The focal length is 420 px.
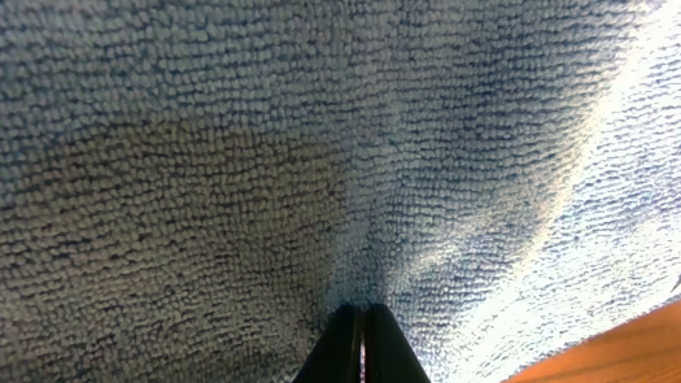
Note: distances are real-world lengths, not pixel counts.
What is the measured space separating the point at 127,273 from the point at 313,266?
3.5cm

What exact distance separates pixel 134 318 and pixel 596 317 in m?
0.131

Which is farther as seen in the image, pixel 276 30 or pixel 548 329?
pixel 548 329

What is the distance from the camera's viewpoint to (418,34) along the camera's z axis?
78 mm

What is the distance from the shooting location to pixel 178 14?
2.59 inches

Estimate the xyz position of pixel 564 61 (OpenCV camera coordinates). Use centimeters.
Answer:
(4.9, -2.8, 8.8)

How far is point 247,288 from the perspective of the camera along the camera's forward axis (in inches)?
3.46

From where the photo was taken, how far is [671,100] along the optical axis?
0.349 ft

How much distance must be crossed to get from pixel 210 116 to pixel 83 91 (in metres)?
0.019

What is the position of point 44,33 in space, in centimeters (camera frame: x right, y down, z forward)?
(-4.3, -2.3, 6.2)

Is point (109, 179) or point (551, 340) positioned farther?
point (551, 340)

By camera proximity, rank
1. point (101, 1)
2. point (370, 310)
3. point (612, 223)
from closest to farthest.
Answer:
point (101, 1) < point (370, 310) < point (612, 223)

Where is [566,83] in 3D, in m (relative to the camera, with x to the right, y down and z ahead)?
(0.050, -0.024, 0.091)

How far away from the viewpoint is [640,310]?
13.7 cm

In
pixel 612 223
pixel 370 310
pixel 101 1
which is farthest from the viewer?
pixel 612 223

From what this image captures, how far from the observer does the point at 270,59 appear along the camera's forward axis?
72 millimetres

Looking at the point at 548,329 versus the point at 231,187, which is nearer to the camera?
the point at 231,187

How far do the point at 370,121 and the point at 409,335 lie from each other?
0.183 ft

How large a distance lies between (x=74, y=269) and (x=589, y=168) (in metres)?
0.116

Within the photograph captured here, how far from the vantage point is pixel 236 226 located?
3.25 inches

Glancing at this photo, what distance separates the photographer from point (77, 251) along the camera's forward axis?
3.02 inches

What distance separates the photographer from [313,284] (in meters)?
0.092
